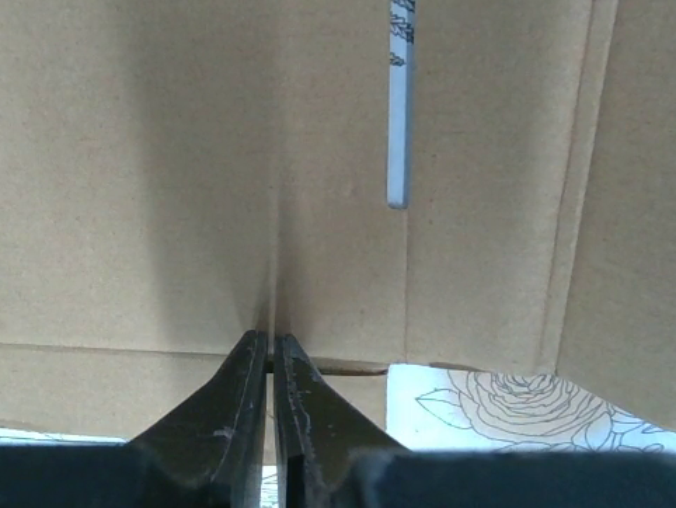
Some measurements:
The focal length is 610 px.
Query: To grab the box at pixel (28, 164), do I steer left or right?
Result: left
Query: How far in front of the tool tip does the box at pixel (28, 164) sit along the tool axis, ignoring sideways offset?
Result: about 0.028 m
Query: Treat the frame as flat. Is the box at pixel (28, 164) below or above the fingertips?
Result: above
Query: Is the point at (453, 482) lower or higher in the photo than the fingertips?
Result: lower
